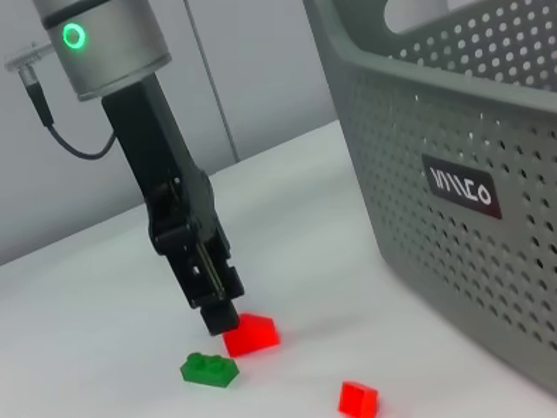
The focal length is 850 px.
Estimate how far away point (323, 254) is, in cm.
60.9
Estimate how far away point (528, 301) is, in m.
0.384
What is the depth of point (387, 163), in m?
0.469
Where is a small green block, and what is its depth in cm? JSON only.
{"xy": [215, 372], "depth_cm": 50.8}
